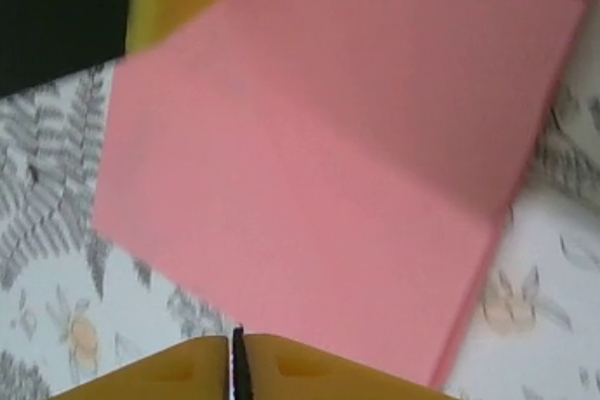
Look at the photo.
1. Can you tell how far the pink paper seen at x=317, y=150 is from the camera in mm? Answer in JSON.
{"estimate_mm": 137}
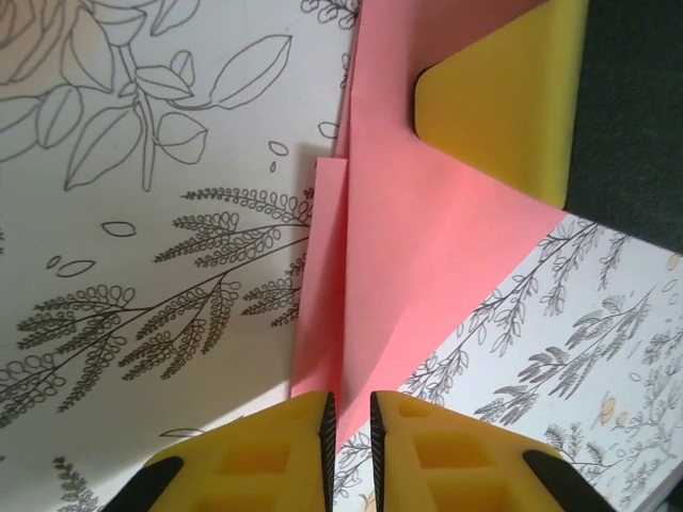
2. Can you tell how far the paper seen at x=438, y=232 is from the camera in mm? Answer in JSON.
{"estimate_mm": 114}
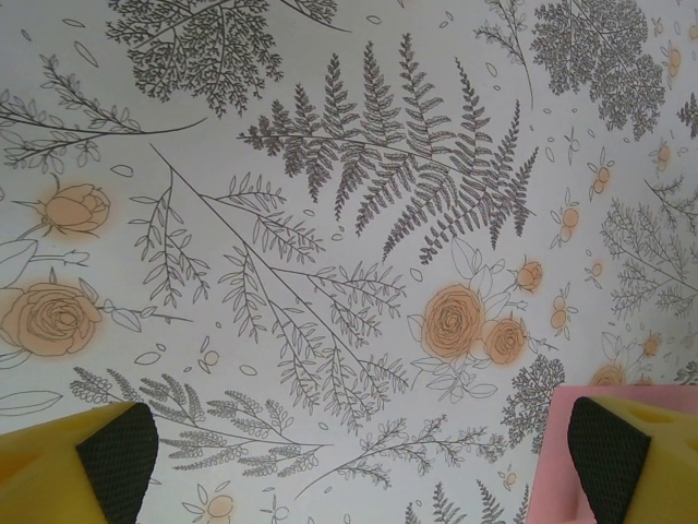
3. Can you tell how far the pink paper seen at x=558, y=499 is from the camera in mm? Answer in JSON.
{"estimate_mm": 282}
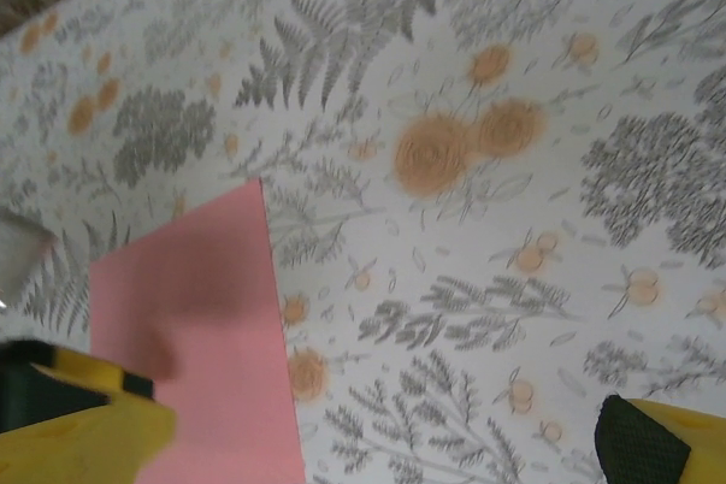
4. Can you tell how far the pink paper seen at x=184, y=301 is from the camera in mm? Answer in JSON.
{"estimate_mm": 327}
